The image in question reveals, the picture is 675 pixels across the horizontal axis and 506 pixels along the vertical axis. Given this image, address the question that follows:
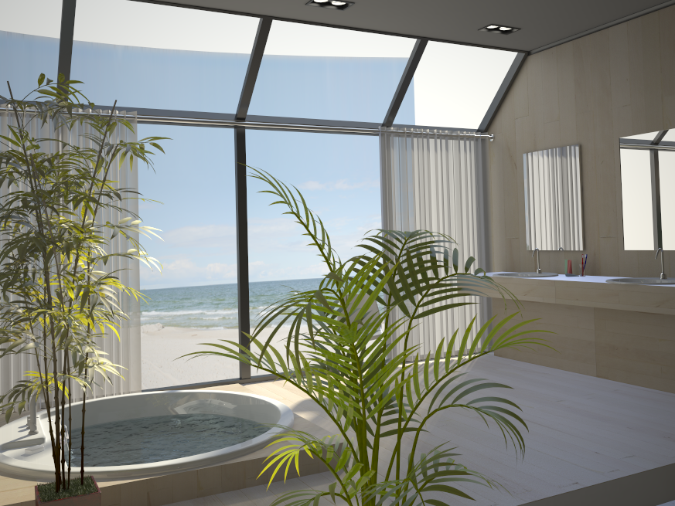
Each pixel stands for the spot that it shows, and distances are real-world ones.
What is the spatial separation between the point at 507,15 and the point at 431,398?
2.85 m

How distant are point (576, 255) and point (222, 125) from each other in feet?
10.1

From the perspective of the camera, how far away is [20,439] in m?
3.54

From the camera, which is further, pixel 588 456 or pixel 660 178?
pixel 660 178

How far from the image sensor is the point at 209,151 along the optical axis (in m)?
15.7

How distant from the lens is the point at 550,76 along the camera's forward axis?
5794 millimetres

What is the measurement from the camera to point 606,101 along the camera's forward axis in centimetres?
529

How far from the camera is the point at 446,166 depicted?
20.5 feet

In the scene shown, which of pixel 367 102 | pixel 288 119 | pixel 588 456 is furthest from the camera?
pixel 367 102

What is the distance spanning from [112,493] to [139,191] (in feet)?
42.3

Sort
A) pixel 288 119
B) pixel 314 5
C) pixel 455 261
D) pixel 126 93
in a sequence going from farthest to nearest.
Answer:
pixel 126 93 > pixel 288 119 > pixel 314 5 > pixel 455 261

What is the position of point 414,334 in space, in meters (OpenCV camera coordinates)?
(0.69, 0.72, 6.12)

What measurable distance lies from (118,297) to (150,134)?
11029 millimetres

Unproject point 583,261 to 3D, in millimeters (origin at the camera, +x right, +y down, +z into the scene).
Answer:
(2007, 68, 5580)

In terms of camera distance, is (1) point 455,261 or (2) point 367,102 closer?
(1) point 455,261

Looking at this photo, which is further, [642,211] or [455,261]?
[642,211]

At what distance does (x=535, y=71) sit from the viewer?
19.5ft

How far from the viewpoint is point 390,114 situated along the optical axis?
19.7ft

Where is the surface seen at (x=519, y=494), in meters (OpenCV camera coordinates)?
(0.79, 1.05, 3.03)

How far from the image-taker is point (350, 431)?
408 centimetres

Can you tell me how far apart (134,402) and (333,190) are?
12214mm

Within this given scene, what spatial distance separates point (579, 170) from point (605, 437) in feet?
8.10

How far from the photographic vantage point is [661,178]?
4896 millimetres
